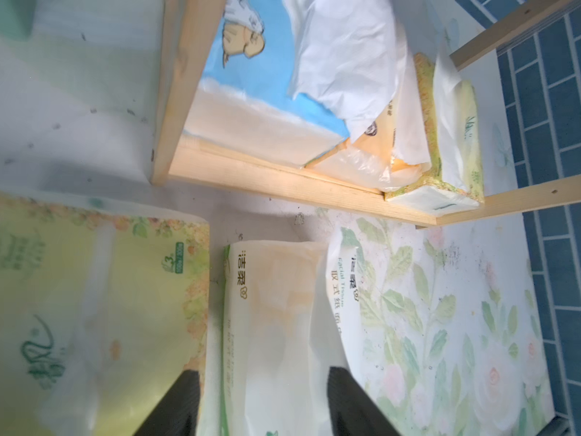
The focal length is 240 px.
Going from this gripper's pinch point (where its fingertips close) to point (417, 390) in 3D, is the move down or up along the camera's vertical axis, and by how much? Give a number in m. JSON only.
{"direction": "down", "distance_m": 0.125}

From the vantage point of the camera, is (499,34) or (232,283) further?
(499,34)

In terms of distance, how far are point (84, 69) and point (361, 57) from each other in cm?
16.9

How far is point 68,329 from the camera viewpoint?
0.089 metres

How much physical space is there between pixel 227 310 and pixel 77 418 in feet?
0.257

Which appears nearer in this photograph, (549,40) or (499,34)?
(499,34)

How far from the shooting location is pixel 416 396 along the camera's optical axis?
278mm

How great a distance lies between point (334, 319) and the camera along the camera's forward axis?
0.149 meters

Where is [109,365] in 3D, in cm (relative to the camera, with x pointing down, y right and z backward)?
(6.0, -7.9, -9.5)

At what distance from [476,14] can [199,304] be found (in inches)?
29.20

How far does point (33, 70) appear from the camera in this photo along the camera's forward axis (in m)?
0.130

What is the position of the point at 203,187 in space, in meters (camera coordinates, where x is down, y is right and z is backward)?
(-0.021, -0.065, -0.176)

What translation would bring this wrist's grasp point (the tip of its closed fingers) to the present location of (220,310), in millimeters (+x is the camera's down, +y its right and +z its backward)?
(6, -40, -76)

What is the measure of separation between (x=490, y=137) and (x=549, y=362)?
0.427 metres

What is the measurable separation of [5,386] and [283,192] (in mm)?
169

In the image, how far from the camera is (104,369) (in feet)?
0.308

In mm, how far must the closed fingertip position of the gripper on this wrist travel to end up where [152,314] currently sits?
59

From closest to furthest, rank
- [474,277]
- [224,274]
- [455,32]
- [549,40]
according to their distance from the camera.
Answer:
[224,274]
[474,277]
[455,32]
[549,40]

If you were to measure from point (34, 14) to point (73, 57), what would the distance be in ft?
0.086

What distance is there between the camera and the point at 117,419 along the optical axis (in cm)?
9.4

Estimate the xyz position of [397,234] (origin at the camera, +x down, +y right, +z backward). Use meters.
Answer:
(0.020, 0.124, -0.303)

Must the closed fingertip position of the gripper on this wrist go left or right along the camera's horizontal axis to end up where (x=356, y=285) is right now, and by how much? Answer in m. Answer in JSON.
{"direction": "right", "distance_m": 0.056}

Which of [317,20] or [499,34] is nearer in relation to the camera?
[317,20]

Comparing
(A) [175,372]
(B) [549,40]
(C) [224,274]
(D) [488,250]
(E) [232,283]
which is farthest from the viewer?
(B) [549,40]

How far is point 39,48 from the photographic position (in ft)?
0.436

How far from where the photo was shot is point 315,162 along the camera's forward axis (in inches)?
7.47

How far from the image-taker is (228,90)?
0.117m
